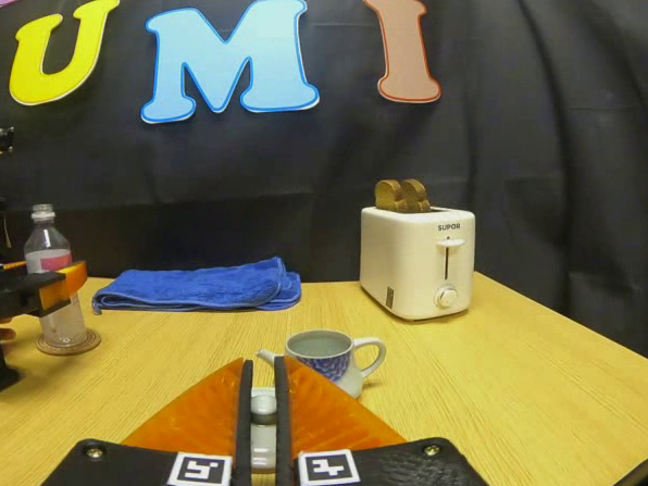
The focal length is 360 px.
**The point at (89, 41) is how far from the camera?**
about 50.2 cm

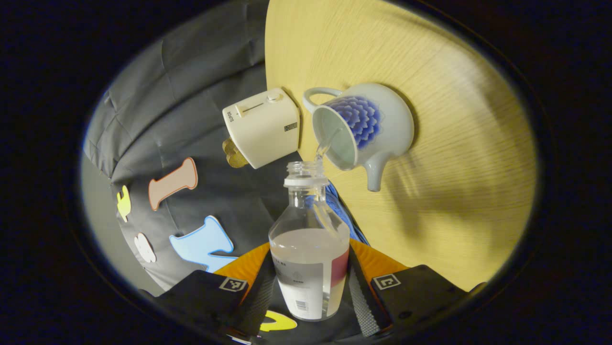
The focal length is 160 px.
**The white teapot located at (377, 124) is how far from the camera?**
about 9.9 cm

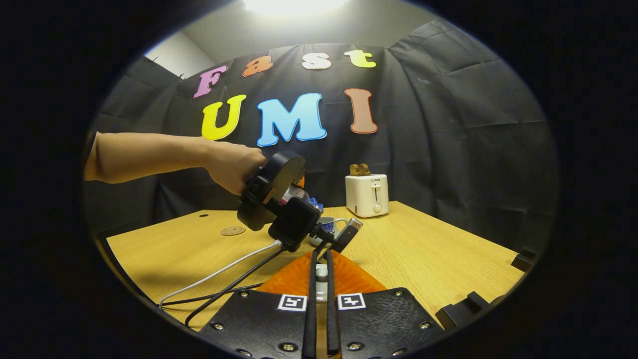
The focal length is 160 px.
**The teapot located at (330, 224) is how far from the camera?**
about 36.4 cm

